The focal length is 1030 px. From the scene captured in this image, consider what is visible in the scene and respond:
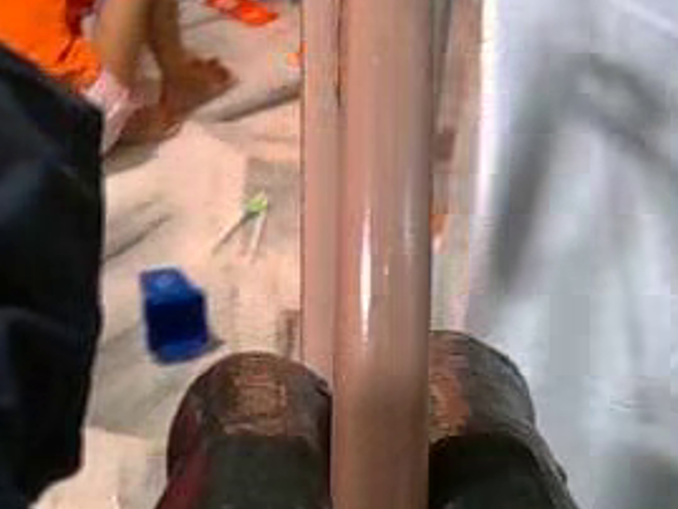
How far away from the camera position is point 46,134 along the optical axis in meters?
0.460

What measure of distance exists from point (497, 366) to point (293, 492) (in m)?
0.032

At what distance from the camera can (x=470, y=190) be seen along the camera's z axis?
232mm

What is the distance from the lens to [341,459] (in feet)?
0.215

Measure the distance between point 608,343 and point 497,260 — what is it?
2.9 centimetres

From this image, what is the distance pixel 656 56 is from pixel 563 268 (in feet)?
0.347

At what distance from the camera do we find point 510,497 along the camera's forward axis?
66mm

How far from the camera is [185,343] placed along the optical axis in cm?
116.1

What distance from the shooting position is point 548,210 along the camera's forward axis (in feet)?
0.717

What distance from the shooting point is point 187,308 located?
1151 millimetres

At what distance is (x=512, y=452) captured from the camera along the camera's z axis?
0.231 feet

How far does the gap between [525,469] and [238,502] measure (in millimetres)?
19

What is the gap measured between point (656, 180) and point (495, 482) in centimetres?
18.0

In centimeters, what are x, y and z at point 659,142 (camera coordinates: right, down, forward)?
(7.5, -2.6, 24.7)

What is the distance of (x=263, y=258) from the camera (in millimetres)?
1281

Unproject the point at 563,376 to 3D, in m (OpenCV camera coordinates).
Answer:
(0.038, 0.021, 0.178)

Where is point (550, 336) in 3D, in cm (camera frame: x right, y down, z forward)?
(3.8, 1.5, 18.6)
